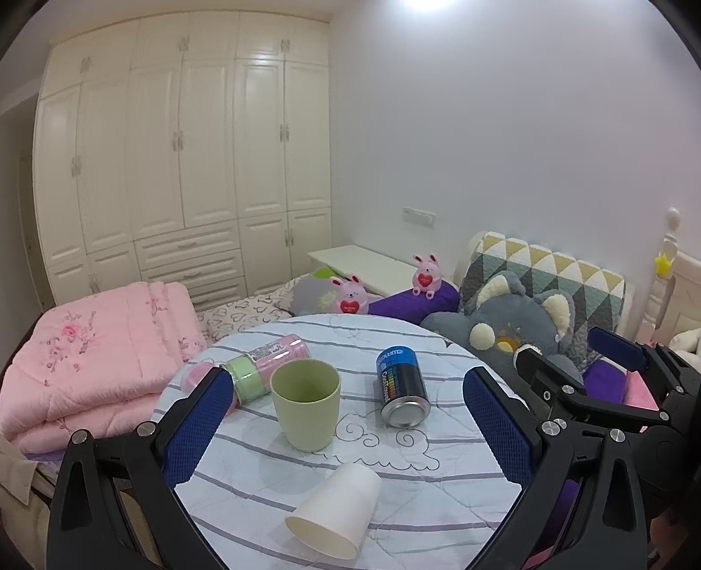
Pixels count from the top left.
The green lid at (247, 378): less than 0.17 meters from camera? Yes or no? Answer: no
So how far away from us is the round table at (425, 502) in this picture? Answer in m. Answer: around 0.222 meters
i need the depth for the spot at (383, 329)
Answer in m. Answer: around 0.560 meters
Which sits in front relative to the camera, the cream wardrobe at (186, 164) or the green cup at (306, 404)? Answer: the green cup
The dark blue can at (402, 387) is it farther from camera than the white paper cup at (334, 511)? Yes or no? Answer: yes
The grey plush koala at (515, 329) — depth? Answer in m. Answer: around 0.767 meters
